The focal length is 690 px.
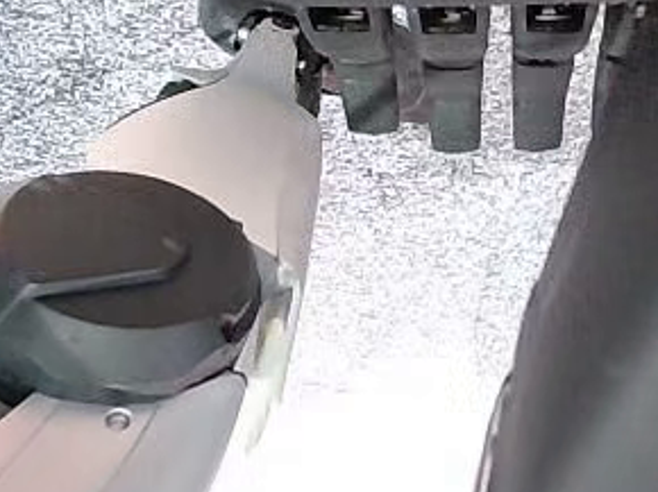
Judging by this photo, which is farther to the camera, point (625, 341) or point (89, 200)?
point (89, 200)

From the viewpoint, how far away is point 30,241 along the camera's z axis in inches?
9.31

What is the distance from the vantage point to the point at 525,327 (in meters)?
0.075

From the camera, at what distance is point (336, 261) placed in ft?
2.235

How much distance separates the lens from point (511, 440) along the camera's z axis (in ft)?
0.230

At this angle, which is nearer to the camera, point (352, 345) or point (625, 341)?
point (625, 341)

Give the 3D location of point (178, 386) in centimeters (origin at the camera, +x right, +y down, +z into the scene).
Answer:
(-4.6, 4.4, 23.9)

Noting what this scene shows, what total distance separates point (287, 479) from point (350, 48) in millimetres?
847

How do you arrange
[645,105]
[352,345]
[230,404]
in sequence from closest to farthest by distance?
[645,105]
[230,404]
[352,345]

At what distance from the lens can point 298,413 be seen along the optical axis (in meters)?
0.825

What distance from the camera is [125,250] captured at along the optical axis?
0.793 ft

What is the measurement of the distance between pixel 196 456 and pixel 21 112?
0.509m

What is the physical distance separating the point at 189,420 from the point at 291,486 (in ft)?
2.385

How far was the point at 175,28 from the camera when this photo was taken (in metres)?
0.568

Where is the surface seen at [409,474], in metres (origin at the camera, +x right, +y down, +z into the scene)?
(0.102, 0.277, 0.861)

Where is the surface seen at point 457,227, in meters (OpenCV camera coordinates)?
(0.119, -0.016, 0.627)

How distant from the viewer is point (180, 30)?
56.7cm

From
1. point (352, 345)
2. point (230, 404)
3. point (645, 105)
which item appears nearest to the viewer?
point (645, 105)

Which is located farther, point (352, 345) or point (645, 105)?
point (352, 345)

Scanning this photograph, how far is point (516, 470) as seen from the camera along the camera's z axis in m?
0.068

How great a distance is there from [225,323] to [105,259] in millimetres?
42

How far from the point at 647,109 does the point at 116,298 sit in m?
0.204

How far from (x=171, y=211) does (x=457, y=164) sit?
0.380 m
